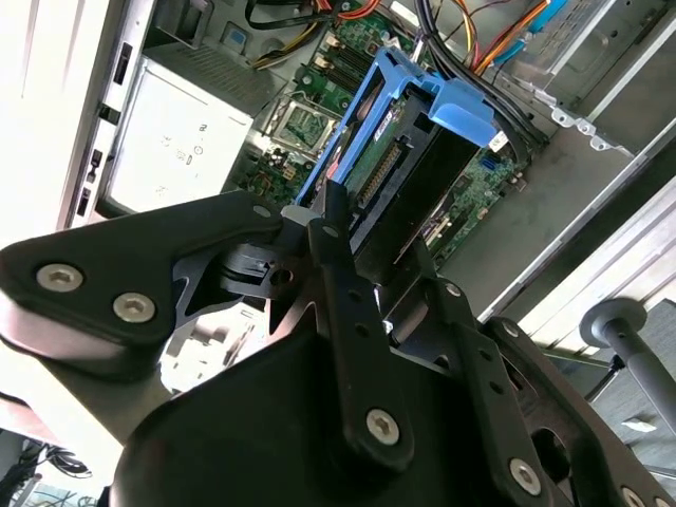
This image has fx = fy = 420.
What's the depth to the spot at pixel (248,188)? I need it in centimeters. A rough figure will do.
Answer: 46 centimeters.
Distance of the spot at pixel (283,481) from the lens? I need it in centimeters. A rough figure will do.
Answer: 6 centimeters.
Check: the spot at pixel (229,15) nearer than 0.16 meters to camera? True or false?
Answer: False.
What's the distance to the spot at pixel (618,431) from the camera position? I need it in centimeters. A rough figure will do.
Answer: 191 centimeters.
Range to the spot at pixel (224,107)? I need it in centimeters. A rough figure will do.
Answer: 28 centimeters.
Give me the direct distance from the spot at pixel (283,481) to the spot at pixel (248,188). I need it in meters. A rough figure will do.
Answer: 0.43 meters.
